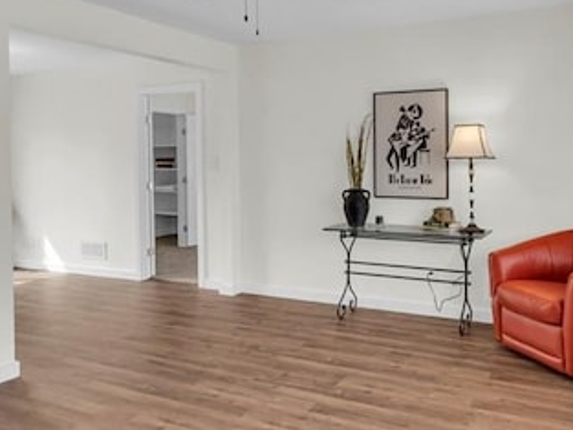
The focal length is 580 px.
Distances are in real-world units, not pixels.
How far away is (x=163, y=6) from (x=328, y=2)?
1172mm

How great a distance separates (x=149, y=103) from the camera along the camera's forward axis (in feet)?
20.8

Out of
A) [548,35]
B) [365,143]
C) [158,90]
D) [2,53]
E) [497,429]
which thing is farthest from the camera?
[158,90]

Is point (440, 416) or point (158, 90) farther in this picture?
point (158, 90)

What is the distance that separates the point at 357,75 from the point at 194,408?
3102 millimetres

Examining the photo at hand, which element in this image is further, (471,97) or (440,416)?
(471,97)

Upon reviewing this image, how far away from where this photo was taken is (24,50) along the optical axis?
5557 mm

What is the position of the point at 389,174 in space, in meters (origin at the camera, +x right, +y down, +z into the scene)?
(0.88, -0.35, 4.93)

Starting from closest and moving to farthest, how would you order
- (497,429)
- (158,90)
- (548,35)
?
1. (497,429)
2. (548,35)
3. (158,90)

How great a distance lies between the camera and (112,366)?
382 centimetres

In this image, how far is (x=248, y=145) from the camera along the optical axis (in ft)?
18.6

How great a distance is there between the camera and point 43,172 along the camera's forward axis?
7.04 m

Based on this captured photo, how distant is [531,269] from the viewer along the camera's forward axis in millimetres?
3986

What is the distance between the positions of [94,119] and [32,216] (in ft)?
4.98

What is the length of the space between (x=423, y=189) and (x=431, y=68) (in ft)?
3.25

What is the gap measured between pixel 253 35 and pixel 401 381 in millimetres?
3202

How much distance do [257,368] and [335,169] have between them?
6.87 feet

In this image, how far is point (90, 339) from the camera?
4.39m

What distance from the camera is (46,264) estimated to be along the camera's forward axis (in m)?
7.11

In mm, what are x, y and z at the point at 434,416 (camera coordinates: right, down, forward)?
(746, 1002, 2986)

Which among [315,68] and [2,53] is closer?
[2,53]

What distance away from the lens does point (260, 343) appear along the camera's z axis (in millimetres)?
4231

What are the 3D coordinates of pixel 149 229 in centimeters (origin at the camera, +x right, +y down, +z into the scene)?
(-150, 15, 648)
